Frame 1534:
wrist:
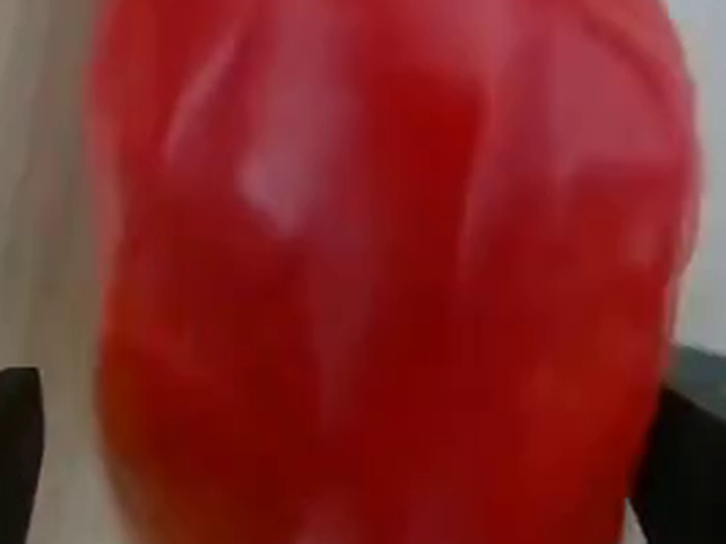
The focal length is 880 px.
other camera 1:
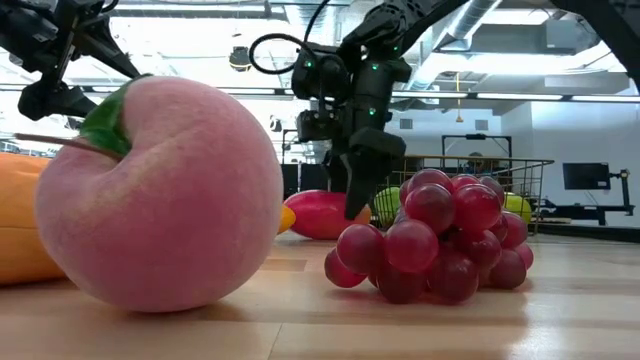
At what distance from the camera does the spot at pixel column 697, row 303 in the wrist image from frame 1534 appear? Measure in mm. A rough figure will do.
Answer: About 151 millimetres.
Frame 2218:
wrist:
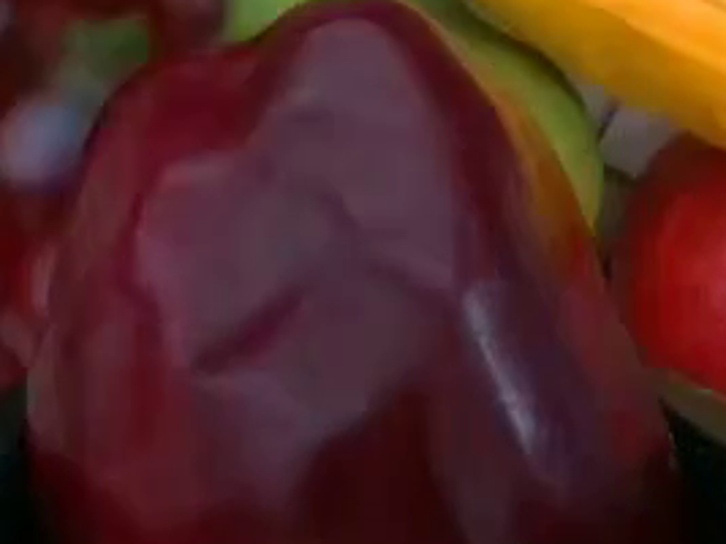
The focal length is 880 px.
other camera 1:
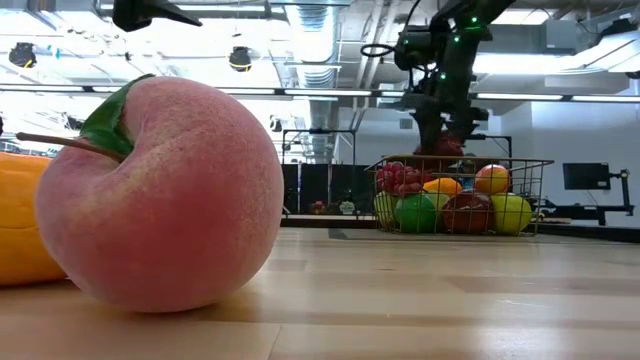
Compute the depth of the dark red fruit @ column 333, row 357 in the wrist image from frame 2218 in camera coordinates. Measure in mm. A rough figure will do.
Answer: About 72 millimetres.
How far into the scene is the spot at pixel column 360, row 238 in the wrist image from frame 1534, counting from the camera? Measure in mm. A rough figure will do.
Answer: About 87 millimetres.
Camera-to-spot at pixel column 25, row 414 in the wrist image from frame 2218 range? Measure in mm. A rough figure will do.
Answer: About 82 millimetres.
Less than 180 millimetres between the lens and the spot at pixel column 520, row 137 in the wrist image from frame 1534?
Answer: Yep.
